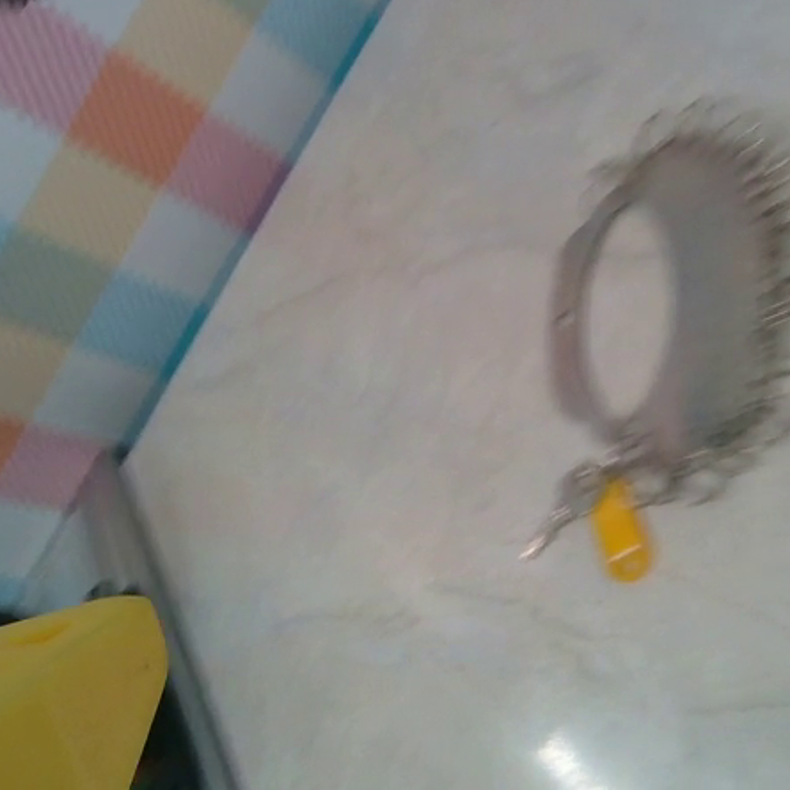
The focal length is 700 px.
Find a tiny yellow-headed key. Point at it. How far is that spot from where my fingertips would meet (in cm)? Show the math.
Where the fingertips would meet: at (508, 629), depth ≈ 9.3 cm
Tiny yellow-headed key: at (622, 537), depth ≈ 29.5 cm
Forward = object depth - fingertip depth = 29.5 - 9.3 = 20.2 cm
Right of the fingertips ≈ 5.1 cm
Down from the fingertips ≈ 3.7 cm
Distance = √(forward² + right² + down²) = √(20.2² + 5.1² + 3.7²) = 21.2 cm
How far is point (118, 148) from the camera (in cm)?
62.3
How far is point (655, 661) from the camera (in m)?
0.269
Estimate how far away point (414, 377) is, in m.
0.426
